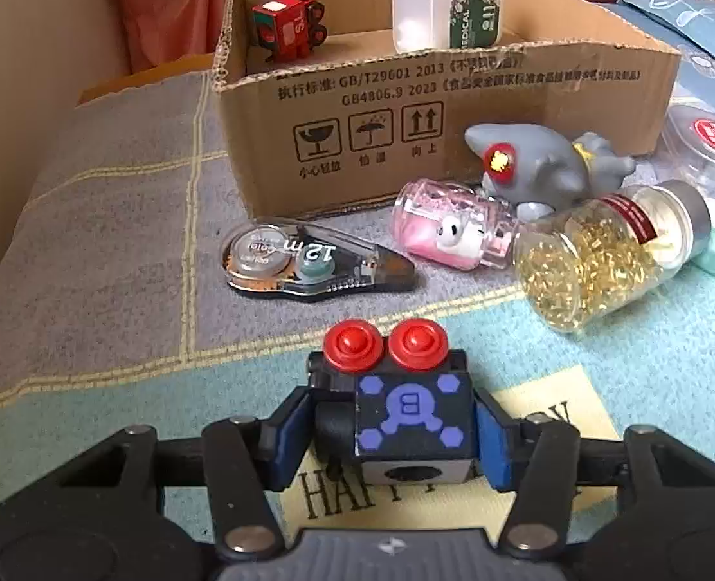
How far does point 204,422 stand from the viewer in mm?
166

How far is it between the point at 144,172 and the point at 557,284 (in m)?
0.24

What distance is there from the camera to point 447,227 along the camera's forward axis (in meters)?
0.19

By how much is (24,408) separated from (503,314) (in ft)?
0.69

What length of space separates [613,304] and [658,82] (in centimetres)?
14.6

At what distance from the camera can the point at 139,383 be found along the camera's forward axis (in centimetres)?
17.7

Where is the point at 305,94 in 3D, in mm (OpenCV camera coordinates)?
(-22, -79, 183)

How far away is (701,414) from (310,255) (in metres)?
0.18

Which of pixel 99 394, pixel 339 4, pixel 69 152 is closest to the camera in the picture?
pixel 99 394

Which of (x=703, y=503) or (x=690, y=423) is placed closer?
(x=703, y=503)

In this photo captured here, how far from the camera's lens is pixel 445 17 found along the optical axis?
296mm

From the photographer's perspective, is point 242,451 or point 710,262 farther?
point 710,262

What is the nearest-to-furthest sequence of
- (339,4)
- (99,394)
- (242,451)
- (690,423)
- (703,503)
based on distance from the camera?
(703,503)
(242,451)
(690,423)
(99,394)
(339,4)

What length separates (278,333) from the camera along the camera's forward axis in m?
0.19

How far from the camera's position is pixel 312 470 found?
0.15 meters

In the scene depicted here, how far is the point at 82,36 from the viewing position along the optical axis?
0.52m

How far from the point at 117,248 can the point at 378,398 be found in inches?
6.71

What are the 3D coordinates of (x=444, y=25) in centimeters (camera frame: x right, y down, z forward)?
(6.0, -19.0, 30.2)

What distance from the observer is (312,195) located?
22.2 cm

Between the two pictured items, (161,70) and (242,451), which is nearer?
(242,451)

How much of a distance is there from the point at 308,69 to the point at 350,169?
5.4 cm

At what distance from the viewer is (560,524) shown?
0.06 m

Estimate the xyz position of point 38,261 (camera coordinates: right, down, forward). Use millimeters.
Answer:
(-178, -15, 224)
